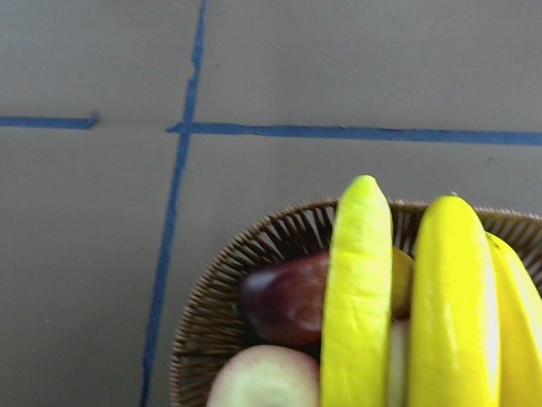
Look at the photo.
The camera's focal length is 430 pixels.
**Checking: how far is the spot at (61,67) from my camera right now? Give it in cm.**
40.5 centimetres.

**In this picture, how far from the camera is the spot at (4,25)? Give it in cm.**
42.8 centimetres.

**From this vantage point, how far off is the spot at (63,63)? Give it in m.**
0.405 metres.

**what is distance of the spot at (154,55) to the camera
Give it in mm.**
387 millimetres.

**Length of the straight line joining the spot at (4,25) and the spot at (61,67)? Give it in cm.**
8.8 centimetres.

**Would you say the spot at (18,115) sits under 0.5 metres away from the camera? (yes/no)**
Yes.

